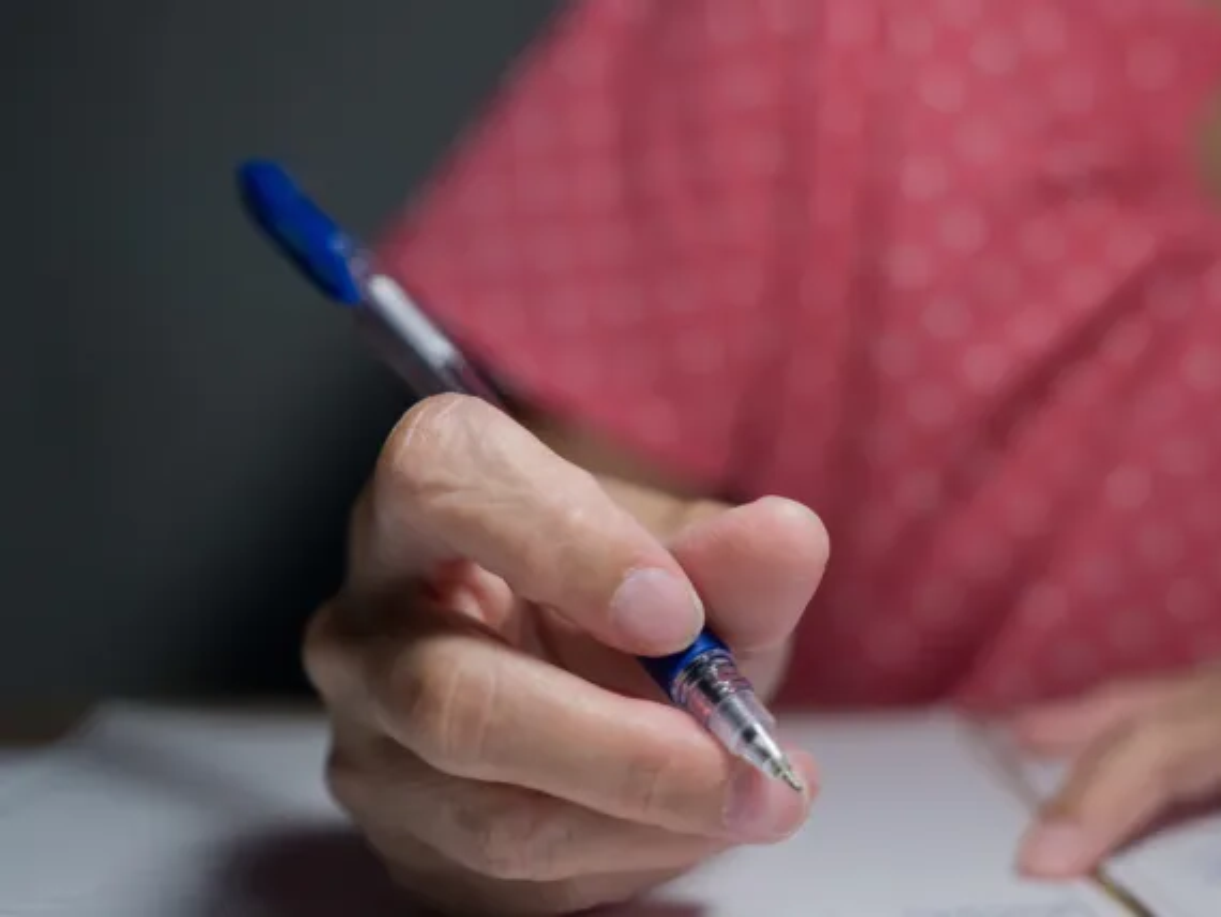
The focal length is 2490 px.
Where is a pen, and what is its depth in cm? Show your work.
Location: (453, 371)
Edges: (251, 161), (800, 791)
Size in pixels = √((800 - 251)² + (791 - 161)²) = 836 px
Actual size ≈ 11.9 cm
Depth = focal length × actual size / size in pixels = 2490 × 11.9 / 836 = 35.4 cm
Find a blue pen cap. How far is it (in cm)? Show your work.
Location: (300, 228)
Edges: (243, 163), (360, 301)
Size in pixels = √((360 - 243)² + (301 - 163)²) = 181 px
Actual size ≈ 2.7 cm
Depth = focal length × actual size / size in pixels = 2490 × 2.7 / 181 = 37.1 cm
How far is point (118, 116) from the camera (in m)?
0.470
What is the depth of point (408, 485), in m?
0.304
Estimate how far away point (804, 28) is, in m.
0.456
